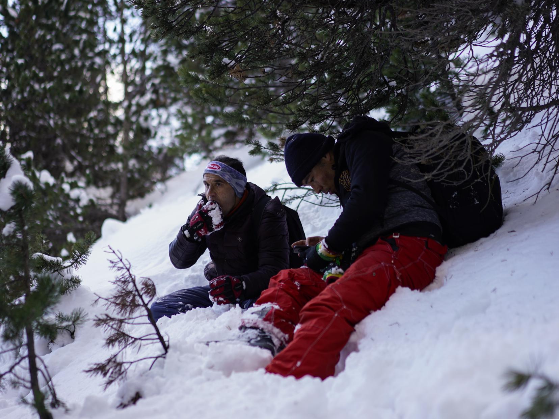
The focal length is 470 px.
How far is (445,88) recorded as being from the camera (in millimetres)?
4213

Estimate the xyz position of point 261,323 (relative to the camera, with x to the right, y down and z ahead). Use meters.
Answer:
(-0.10, 0.60, 2.49)

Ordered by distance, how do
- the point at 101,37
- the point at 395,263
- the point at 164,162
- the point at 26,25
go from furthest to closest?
1. the point at 164,162
2. the point at 101,37
3. the point at 26,25
4. the point at 395,263

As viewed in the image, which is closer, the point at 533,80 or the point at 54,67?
the point at 533,80

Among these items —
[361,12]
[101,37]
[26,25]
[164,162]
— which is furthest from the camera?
[164,162]

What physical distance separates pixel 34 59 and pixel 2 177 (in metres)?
9.68

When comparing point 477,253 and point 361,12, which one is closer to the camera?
point 477,253

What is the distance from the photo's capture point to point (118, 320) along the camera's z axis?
2.17 m

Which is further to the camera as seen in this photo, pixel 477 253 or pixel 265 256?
pixel 265 256

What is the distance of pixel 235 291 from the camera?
3.35 m

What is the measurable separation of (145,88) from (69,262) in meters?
10.4

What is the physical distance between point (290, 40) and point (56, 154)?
9.81 meters

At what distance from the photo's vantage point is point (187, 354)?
2235 millimetres

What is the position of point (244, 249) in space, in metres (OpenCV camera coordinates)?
(-0.27, 0.31, 3.66)

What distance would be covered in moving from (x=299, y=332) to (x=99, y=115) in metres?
11.1

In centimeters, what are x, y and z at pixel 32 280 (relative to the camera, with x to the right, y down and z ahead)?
(-110, 32, 211)

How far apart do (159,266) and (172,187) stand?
967 centimetres

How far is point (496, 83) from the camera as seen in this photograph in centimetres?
231

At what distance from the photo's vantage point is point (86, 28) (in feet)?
37.1

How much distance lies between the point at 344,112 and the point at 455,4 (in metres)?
1.26

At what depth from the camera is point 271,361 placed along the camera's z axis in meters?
2.13

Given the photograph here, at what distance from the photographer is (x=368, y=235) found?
2772mm

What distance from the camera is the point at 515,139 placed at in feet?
15.1
